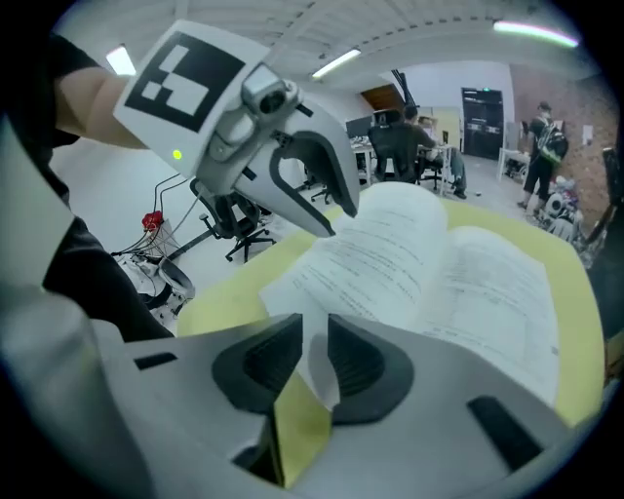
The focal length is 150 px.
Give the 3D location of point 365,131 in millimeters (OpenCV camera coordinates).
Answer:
(998, -2210, 2357)

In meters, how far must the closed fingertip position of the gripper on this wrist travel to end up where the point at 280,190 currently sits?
0.097

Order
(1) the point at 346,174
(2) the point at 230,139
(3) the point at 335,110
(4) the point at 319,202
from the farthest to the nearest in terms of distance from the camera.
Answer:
(3) the point at 335,110, (4) the point at 319,202, (1) the point at 346,174, (2) the point at 230,139

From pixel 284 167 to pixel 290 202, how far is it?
11.499 feet

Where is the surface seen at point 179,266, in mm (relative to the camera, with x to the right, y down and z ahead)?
(-2479, 403, 2166)

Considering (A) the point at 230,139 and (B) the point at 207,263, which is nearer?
(A) the point at 230,139

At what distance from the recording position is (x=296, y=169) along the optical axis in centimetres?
330.6

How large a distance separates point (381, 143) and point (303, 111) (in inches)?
69.16

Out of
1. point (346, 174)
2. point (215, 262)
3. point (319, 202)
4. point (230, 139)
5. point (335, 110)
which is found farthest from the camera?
point (335, 110)

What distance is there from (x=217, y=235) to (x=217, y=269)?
614 millimetres

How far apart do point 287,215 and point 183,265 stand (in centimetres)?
310.6

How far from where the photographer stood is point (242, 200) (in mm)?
1329

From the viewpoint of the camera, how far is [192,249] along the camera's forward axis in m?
2.529

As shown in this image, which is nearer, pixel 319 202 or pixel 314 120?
pixel 314 120

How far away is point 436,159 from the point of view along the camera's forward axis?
1.742 meters

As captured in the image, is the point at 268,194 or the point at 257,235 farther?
the point at 257,235

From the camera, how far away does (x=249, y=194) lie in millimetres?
106

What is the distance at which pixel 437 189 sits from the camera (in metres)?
1.914

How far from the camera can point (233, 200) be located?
4.180 ft

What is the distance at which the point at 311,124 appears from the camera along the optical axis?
3.85 inches

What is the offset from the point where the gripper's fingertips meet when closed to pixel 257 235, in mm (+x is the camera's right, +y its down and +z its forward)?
(-779, -187, 1894)

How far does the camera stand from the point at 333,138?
0.354ft

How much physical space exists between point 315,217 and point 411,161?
1.869m

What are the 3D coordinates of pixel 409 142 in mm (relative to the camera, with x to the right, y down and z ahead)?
(1013, -1076, 1203)

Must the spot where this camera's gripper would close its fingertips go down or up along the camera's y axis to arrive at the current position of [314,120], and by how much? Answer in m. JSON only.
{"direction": "up", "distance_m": 0.153}

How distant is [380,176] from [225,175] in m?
1.928

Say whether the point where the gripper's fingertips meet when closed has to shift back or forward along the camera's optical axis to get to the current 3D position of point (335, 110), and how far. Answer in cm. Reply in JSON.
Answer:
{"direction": "forward", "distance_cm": 317.5}
